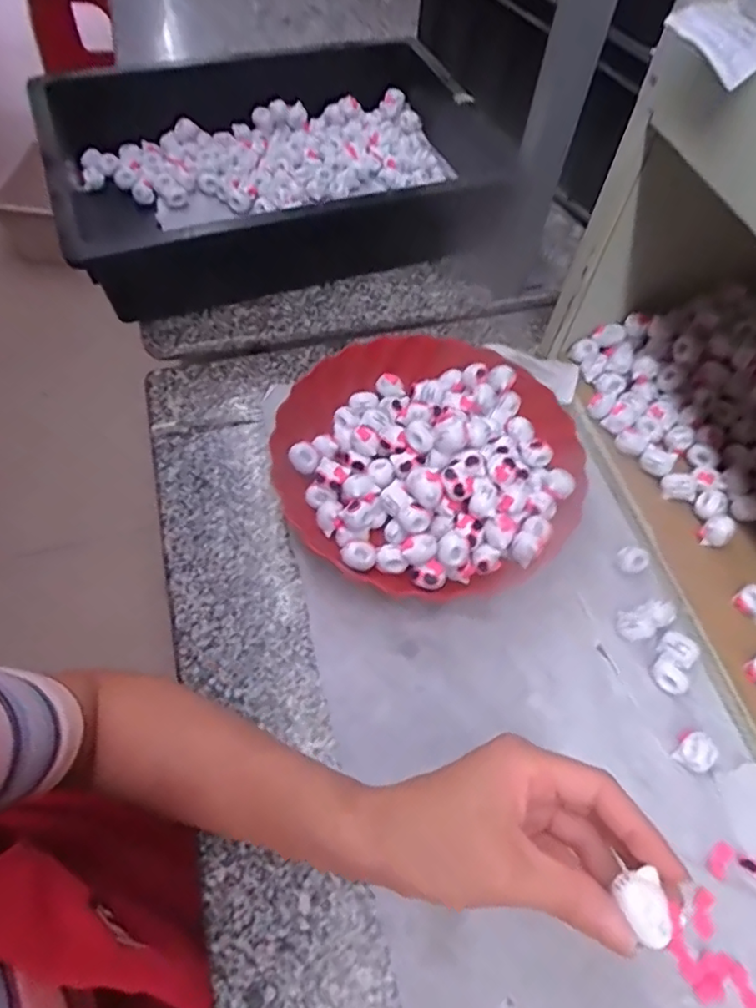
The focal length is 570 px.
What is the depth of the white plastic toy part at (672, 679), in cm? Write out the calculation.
Edges: (653, 663), (686, 692)
Real span ≈ 3.1 cm
Span in pixels = √((686 − 653)² + (692 − 663)²) = 44 px
Depth = focal length × real span / span in pixels = 570 × 3.1 / 44 = 40.2 cm
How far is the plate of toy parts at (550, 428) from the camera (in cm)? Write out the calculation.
Edges: (271, 467), (585, 467)
Real span ≈ 25.8 cm
Span in pixels = 585 − 271 = 314 px
Depth = focal length × real span / span in pixels = 570 × 25.8 / 314 = 46.8 cm
